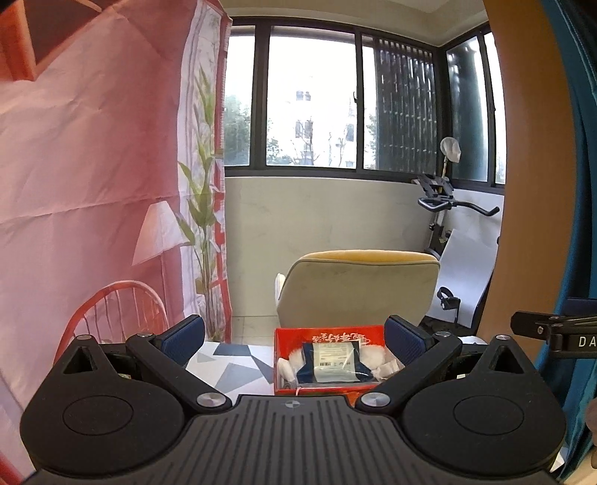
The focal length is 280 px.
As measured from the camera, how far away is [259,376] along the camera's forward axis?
0.658 m

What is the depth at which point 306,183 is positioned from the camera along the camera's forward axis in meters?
1.829

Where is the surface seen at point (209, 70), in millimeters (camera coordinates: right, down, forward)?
(-284, -612, 763)

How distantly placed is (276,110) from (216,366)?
5.723 ft

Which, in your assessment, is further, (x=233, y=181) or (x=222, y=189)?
(x=233, y=181)

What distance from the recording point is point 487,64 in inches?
49.19

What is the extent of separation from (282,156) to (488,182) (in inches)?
57.56

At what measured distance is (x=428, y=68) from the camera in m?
1.819

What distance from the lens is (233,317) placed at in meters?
2.018

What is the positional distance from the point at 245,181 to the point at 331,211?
620 millimetres

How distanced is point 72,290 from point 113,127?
28.5 centimetres

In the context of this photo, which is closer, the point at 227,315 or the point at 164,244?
the point at 164,244

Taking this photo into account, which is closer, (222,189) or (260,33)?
(222,189)

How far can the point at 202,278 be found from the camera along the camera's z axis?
34.44 inches

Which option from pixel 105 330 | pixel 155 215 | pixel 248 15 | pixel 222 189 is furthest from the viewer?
pixel 248 15

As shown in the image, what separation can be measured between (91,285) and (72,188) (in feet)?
0.514

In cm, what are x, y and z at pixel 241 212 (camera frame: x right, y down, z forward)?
(-35.4, -26.5, 182.9)

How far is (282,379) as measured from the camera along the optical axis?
1.760ft

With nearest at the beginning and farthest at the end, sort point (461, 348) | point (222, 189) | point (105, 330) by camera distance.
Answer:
1. point (461, 348)
2. point (105, 330)
3. point (222, 189)

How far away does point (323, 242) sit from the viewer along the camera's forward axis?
6.360 ft

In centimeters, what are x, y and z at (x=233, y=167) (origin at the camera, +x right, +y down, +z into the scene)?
(-43.0, -59.7, 187.4)

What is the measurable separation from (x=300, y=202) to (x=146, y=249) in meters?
1.403

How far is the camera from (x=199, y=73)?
69.4cm
